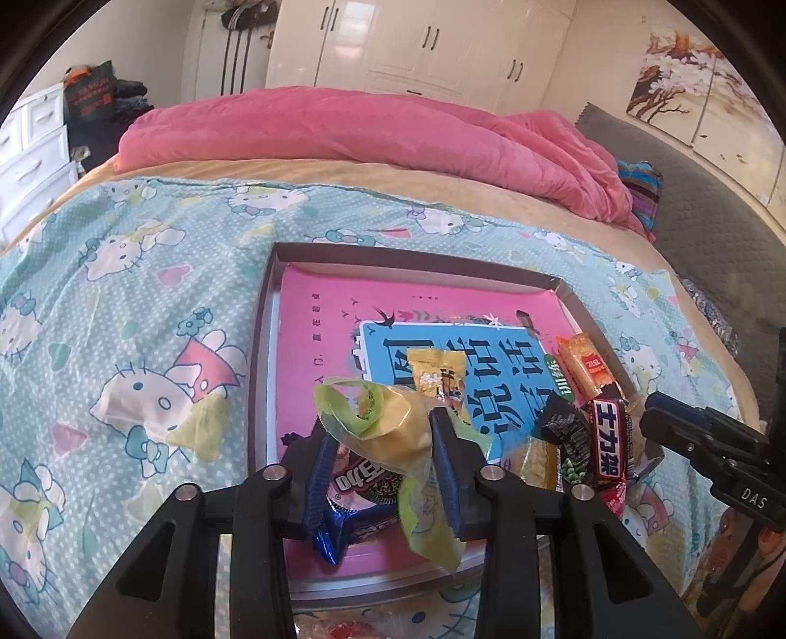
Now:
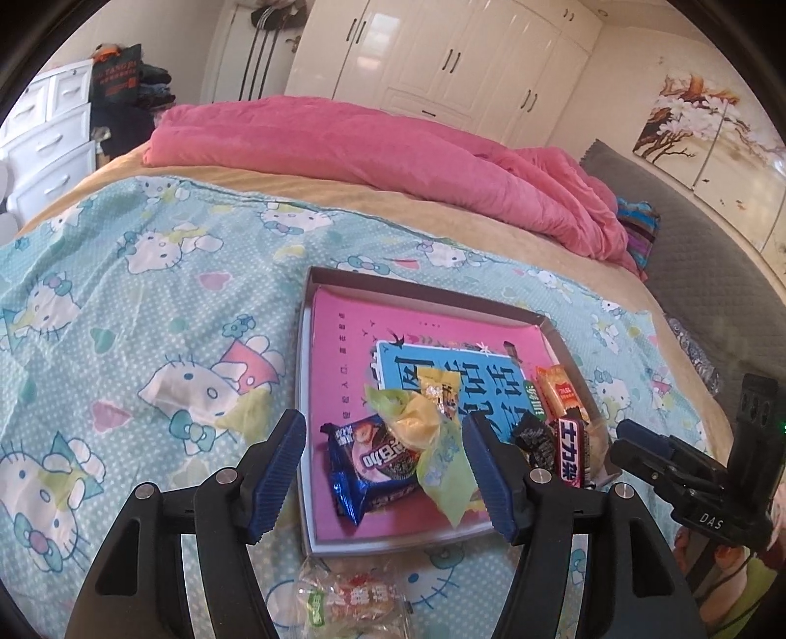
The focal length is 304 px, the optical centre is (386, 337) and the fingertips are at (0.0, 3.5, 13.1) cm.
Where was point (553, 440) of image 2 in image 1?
[588, 428]
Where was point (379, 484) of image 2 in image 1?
[360, 513]
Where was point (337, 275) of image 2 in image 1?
[307, 249]
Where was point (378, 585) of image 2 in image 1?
[367, 637]
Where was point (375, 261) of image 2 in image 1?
[358, 234]
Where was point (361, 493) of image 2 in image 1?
[336, 526]
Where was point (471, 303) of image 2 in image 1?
[474, 269]
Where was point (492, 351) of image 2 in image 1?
[504, 323]
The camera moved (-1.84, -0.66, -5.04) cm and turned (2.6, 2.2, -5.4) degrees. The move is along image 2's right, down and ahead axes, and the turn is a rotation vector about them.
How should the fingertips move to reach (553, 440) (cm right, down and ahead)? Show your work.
In image 1: (588, 428)
Lens distortion: noticeable, but triangulation still works here
Without the rotation = (588, 428) rotated by (-2.6, -2.2, 5.4) degrees = (565, 459)
Shift in y = 459 - 440 = 19 px
Pixels from centre = 459 - 337 = 122 px
Depth = (focal length · move down - pixels from centre · move ahead) / shift = (304 · (-0.66) - 122 · (-5.04)) / 19 = (-200.64 - (-614.88)) / 19 = 414.24 / 19 = 21.8 cm
Right of the camera ≈ 14.1 cm
Down from the camera ≈ 8.7 cm
From the fingertips = (right, down, depth) - fingertips = (14.1, 8.7, 21.8) - (0.0, 3.5, 13.1) = (14.1, 5.2, 8.7) cm
Would the fingertips close on that exact spot? no
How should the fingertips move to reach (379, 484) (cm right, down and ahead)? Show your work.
In image 1: (360, 513)
Lens distortion: too large to triangulate
Depth by eye ≈ 15.9 cm
Right of the camera ≈ -0.4 cm
Down from the camera ≈ 8.4 cm
From the fingertips = (right, down, depth) - fingertips = (-0.4, 8.4, 15.9) - (0.0, 3.5, 13.1) = (-0.4, 4.9, 2.8) cm
Would the fingertips close on that exact spot? no
